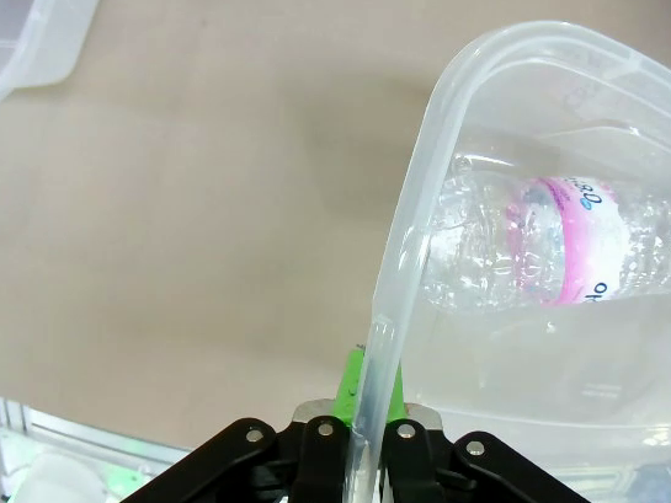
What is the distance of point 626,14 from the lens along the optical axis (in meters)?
0.29

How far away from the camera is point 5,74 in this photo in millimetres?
178

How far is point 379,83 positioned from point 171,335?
0.24 m

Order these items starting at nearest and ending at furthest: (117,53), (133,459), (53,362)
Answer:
(117,53) < (53,362) < (133,459)

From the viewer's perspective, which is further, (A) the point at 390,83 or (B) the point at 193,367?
(B) the point at 193,367

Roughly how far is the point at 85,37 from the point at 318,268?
248 millimetres

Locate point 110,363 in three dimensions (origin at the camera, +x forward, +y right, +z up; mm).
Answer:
(325, -185, -90)

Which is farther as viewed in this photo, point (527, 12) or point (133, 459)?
point (133, 459)

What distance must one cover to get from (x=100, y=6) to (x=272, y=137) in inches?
6.67

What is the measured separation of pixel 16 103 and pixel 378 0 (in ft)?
0.93

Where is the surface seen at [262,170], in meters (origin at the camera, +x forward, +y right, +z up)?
(0.302, -0.050, 0.056)

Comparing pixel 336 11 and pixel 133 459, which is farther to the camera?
pixel 133 459

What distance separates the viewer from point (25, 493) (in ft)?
1.40

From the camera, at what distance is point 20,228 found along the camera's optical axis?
29.3 cm

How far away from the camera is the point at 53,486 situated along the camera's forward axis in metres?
0.45

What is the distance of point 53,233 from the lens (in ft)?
0.97

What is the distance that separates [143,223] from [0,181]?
135 millimetres

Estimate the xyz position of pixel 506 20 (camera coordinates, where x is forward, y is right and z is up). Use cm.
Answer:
(28.9, 12.8, 17.6)

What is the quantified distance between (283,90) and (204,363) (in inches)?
8.35

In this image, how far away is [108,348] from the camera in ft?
1.06

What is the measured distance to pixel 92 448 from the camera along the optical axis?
506 millimetres

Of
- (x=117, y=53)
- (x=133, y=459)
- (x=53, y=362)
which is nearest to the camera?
(x=117, y=53)

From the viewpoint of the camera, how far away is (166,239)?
30.6cm
